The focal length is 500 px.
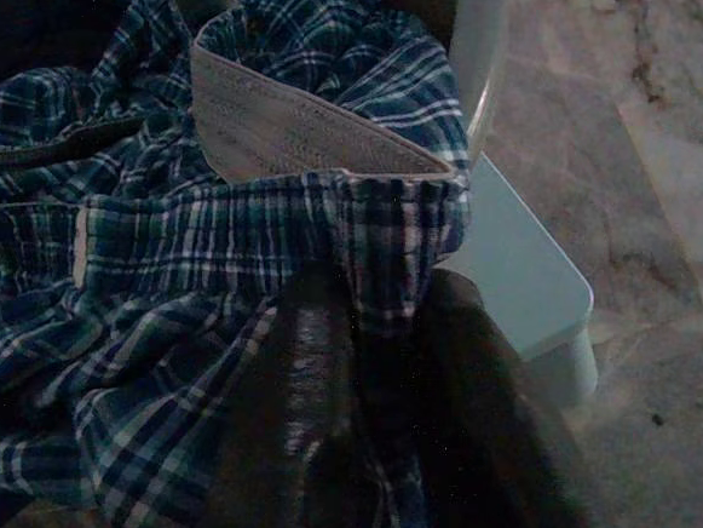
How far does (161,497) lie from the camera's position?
0.274 feet

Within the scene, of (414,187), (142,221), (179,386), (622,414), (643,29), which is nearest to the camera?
(414,187)

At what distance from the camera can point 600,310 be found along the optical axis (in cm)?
67.0

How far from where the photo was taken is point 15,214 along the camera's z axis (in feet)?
0.49

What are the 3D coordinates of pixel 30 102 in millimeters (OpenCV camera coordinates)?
(-137, -69, 207)

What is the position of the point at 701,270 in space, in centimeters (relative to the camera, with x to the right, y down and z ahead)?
(46.8, 0.9, 65.5)

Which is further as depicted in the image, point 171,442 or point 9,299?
point 9,299

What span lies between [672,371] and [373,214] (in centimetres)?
68.4

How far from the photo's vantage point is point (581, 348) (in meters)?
0.49

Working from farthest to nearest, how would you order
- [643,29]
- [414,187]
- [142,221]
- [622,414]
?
[643,29]
[622,414]
[142,221]
[414,187]

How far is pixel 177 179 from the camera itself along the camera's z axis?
15.9 centimetres

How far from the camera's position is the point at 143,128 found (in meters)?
0.19

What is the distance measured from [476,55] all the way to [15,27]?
241 millimetres

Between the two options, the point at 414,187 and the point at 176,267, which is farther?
the point at 176,267

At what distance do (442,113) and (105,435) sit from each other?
9.5cm

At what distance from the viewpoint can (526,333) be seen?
0.40 metres

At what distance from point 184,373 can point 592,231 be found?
73.2cm

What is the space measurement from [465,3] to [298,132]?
0.215 feet

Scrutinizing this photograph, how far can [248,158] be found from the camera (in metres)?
0.13

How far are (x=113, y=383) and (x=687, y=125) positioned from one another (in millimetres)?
886

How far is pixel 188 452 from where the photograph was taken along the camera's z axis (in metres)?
0.09

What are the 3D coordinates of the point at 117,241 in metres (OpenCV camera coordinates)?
(-0.064, -0.006, 0.134)

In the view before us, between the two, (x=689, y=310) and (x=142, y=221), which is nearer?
(x=142, y=221)
